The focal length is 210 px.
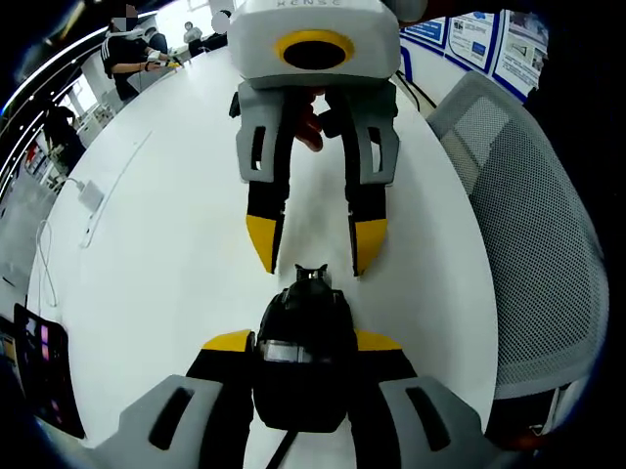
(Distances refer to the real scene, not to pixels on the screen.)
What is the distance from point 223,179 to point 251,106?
15.1 cm

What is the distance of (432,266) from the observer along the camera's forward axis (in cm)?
17.7

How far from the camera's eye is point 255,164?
12.5cm

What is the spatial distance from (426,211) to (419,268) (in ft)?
0.23

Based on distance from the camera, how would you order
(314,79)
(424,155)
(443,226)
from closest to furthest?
(314,79)
(443,226)
(424,155)

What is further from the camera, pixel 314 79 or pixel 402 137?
pixel 402 137

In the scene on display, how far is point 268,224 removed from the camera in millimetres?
140

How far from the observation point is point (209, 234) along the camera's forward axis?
0.664 feet

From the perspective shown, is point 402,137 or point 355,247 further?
point 402,137

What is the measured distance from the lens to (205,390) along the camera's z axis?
1.99 inches

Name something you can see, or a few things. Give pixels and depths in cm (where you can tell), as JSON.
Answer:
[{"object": "mesh chair", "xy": [533, 235]}, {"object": "tape measure", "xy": [304, 357], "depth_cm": 7.3}]

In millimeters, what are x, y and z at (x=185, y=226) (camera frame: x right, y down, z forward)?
(-140, -14, 207)

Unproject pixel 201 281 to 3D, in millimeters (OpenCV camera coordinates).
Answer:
(-103, 42, 178)

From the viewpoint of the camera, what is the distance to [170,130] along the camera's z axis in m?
0.32

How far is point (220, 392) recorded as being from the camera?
0.05 metres

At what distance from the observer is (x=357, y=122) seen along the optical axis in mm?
105

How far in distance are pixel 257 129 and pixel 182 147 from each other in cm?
26.4
